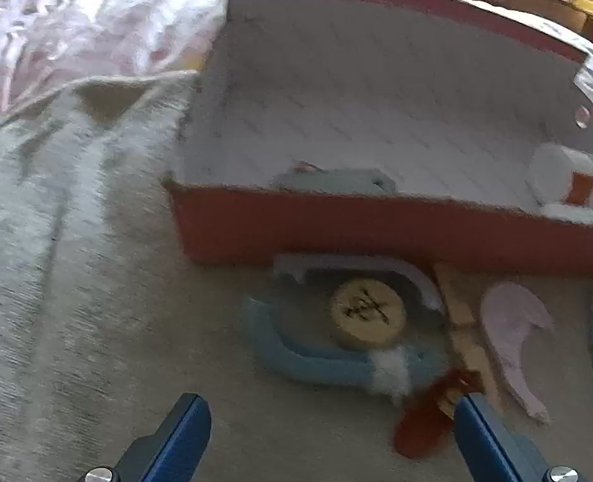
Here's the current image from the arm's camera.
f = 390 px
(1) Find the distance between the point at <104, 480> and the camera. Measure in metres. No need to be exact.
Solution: 0.07 metres.
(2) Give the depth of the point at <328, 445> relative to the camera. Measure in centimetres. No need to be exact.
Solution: 13 centimetres.
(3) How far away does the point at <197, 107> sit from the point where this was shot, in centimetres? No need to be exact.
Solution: 18 centimetres.
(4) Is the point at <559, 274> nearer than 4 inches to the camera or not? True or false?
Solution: False.
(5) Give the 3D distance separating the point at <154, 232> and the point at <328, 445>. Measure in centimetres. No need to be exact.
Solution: 13 centimetres.
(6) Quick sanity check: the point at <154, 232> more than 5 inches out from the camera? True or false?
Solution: True.
